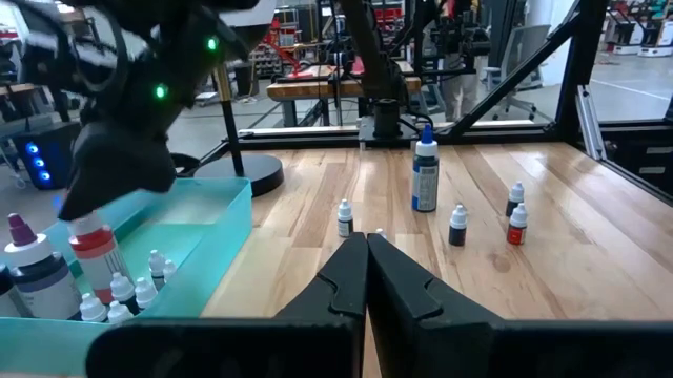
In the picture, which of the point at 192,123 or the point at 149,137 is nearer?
the point at 149,137

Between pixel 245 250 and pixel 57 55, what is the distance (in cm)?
26.1

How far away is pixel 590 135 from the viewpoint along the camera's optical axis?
0.638 m

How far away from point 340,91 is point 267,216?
1386mm

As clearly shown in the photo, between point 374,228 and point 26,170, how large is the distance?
11.821 ft

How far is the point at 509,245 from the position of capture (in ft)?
1.287

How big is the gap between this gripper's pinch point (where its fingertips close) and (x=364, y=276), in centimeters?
3.5

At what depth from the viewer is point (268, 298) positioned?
1.103ft

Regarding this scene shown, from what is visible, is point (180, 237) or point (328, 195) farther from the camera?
point (328, 195)

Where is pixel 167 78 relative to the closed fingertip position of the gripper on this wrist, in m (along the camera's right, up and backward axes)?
(-0.150, 0.112, -0.167)

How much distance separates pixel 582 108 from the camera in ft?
2.161

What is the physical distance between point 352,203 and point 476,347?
1.561ft

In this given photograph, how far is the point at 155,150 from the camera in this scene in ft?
0.875

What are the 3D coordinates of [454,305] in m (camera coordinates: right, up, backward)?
(0.021, -0.021, -0.062)

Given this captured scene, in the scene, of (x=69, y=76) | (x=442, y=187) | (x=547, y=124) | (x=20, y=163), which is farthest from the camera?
(x=20, y=163)

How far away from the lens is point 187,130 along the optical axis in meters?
3.769

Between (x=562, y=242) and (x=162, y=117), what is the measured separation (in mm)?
437

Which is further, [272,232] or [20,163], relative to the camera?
[20,163]

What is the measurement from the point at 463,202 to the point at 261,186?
1.040ft

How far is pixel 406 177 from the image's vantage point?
58.5 centimetres

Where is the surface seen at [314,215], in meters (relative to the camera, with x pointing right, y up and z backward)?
(-0.034, -0.034, -0.486)

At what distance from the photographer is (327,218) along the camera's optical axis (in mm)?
477

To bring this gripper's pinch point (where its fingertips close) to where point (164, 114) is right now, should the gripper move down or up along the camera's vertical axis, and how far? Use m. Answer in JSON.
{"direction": "up", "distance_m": 0.084}

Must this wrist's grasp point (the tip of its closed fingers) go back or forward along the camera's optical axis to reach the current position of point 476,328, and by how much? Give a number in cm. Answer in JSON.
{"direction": "back", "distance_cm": 6.9}

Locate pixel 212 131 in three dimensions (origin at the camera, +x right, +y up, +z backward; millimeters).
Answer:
(-1349, 647, -3633)

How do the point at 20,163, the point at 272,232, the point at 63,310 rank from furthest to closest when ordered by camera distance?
the point at 20,163, the point at 272,232, the point at 63,310

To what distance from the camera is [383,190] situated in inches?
21.56
